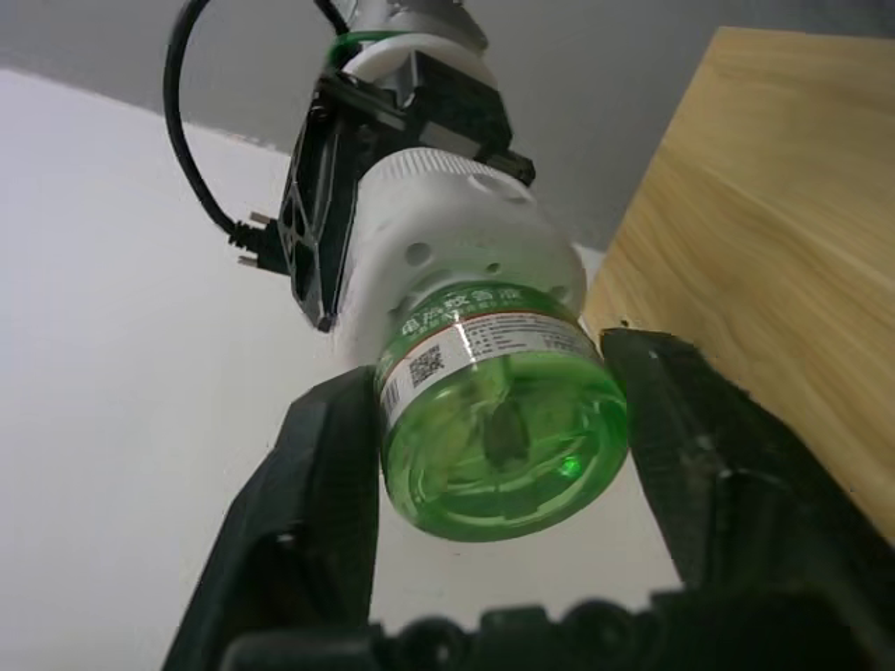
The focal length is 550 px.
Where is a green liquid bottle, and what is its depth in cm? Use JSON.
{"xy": [533, 380], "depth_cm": 8.4}
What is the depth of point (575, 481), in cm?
9.7
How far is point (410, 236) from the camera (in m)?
0.105
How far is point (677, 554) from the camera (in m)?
0.077
